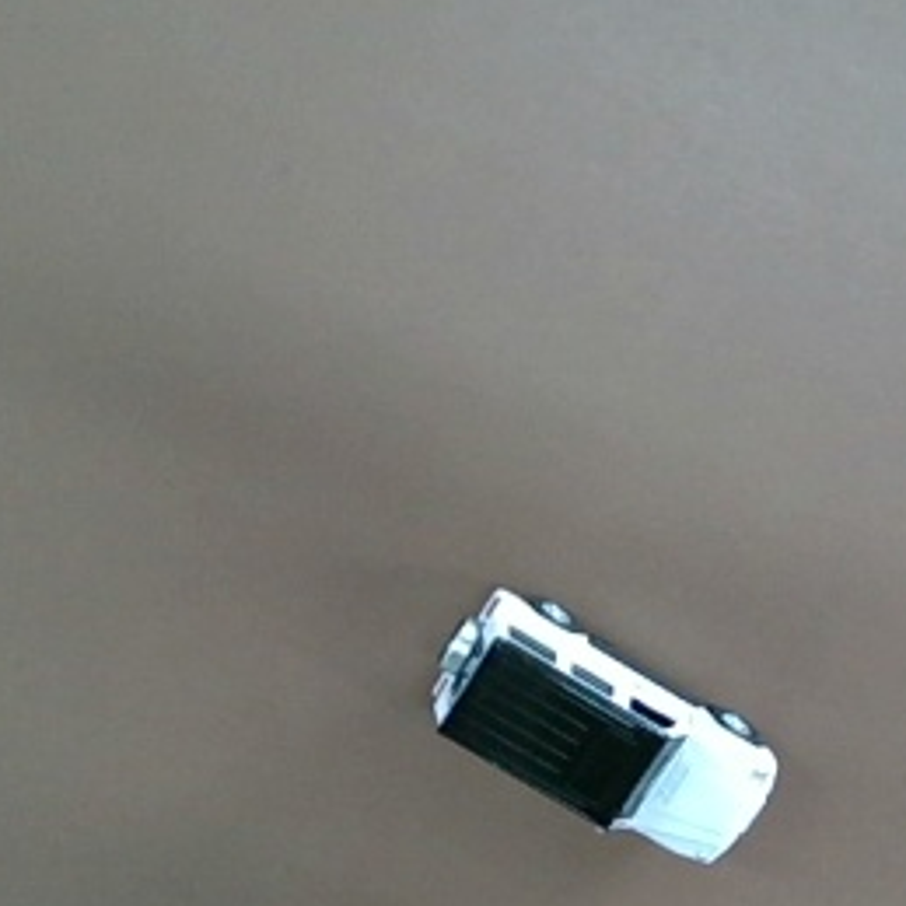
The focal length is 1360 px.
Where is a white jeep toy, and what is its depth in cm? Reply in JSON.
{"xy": [547, 701], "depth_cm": 46.5}
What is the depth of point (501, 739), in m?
0.468
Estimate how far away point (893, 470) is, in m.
0.494
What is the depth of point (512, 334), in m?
0.488
